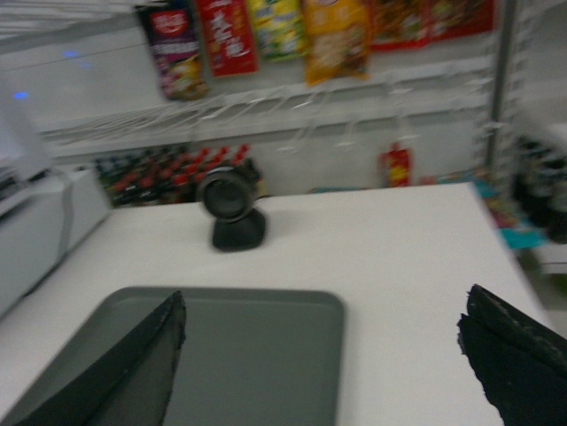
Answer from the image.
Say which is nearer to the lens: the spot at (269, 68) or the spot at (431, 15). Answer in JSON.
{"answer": "spot at (431, 15)"}
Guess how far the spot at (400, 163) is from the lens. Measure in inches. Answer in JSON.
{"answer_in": 44.0}
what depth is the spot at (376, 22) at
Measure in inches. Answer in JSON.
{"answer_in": 36.4}
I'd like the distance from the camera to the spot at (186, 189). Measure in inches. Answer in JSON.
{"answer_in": 39.6}
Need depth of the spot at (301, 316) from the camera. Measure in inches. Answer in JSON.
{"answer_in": 17.3}
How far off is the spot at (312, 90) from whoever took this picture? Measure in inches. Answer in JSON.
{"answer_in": 42.0}
